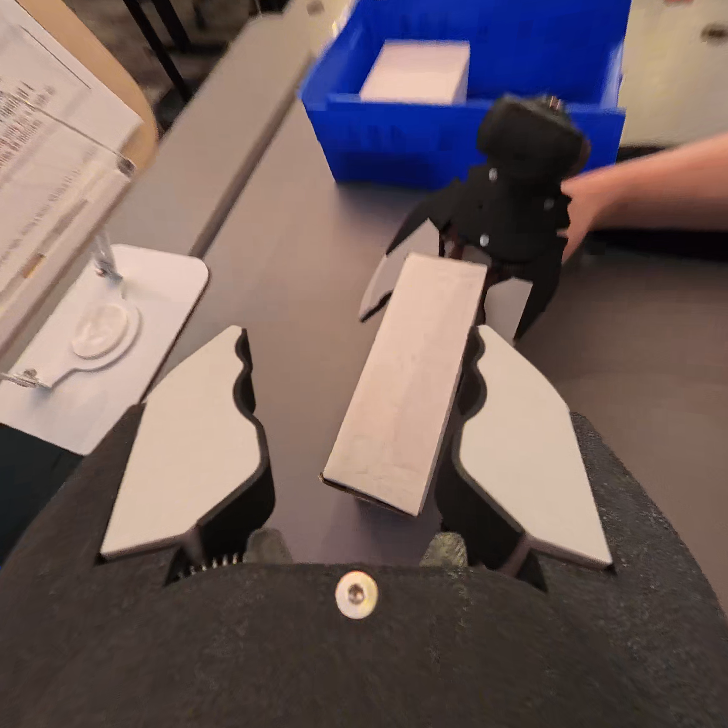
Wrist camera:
- the surface at <584, 422> camera distance: 0.086m.
- the surface at <348, 255> camera distance: 0.372m.
- the surface at <444, 293> camera distance: 0.215m.
